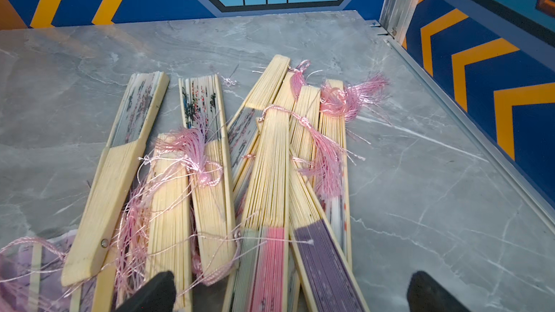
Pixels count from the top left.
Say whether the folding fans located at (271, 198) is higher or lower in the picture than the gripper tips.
In the picture, the folding fans located at (271, 198) appears higher than the gripper tips.

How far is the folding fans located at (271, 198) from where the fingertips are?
I'd put it at 71 millimetres.

